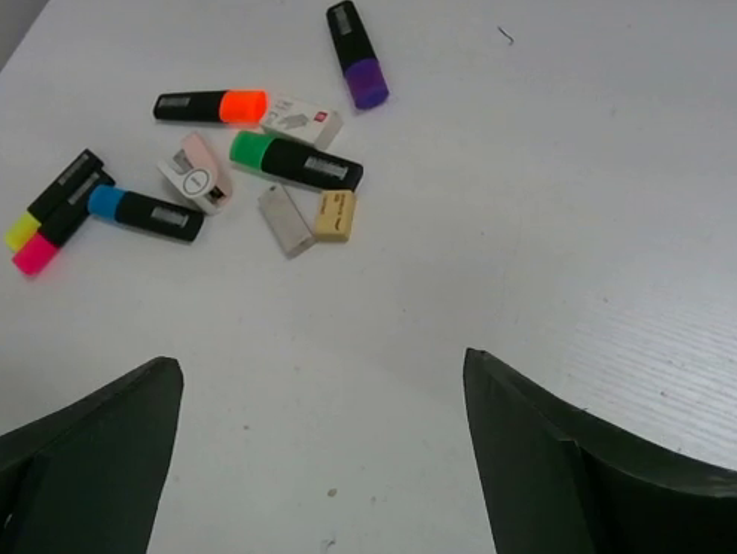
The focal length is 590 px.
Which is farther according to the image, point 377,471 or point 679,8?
point 679,8

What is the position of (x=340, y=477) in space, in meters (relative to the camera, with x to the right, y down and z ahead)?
(-0.016, 0.115, 0.336)

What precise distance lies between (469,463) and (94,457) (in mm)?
255

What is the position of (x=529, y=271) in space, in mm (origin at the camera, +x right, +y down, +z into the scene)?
(93, -3, 348)

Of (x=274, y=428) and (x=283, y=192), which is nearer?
(x=274, y=428)

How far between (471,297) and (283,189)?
0.152 metres

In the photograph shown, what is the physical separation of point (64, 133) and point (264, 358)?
0.318 m

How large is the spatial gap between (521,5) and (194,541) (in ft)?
1.374

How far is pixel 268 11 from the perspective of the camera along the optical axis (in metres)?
0.503

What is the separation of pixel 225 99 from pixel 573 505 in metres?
0.433

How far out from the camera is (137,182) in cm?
47.4

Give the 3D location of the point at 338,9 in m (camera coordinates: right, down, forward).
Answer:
(-0.023, -0.207, 0.458)

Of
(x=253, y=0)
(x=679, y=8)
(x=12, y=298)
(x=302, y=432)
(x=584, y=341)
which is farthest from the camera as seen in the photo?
(x=253, y=0)

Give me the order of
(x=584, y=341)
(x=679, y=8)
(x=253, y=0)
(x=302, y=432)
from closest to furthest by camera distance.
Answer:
(x=584, y=341)
(x=302, y=432)
(x=679, y=8)
(x=253, y=0)

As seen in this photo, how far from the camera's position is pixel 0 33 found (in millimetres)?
646

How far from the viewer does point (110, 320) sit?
1.409ft

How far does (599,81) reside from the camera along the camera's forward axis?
0.381 meters

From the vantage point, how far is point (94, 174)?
0.475 metres

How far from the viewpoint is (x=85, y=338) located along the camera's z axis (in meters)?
0.430

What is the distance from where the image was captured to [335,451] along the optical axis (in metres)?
0.342

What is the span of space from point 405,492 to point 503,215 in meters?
0.174

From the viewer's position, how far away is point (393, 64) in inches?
17.23
